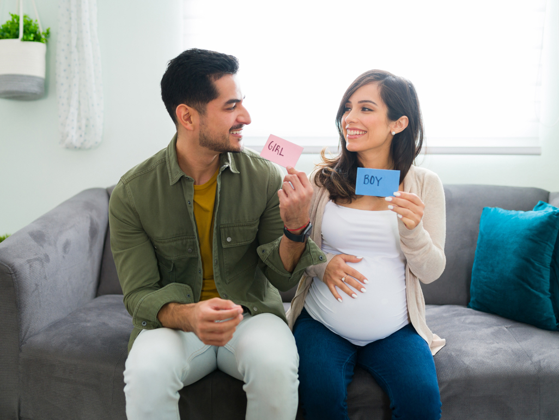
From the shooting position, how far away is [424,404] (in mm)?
1074

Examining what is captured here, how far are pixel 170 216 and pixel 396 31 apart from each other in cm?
154

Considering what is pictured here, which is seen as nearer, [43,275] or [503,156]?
[43,275]

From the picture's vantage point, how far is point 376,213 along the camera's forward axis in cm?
131

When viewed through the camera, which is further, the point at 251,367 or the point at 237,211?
the point at 237,211

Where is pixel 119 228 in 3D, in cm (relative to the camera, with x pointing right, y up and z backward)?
(-50, -6, -127)

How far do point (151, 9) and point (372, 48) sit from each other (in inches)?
46.2

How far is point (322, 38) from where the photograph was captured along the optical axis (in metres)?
2.11

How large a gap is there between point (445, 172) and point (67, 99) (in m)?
2.02

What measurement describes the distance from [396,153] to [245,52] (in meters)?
1.11

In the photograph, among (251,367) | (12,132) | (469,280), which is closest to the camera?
(251,367)

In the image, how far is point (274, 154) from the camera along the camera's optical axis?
123 cm

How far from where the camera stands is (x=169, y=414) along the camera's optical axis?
1028mm

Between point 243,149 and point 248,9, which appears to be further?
point 248,9

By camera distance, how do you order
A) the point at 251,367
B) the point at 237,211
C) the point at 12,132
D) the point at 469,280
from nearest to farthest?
the point at 251,367 → the point at 237,211 → the point at 469,280 → the point at 12,132

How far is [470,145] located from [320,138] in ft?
2.56

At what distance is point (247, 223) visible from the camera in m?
1.33

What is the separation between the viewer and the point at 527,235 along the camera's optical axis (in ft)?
5.10

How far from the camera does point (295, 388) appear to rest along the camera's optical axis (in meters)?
1.05

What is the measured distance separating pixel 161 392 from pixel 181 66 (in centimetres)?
94

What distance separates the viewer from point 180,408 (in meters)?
1.19

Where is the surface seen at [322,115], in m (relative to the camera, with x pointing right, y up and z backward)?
(0.23, 0.50, -2.17)

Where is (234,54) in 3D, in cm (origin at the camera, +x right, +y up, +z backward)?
(-24, 83, -215)
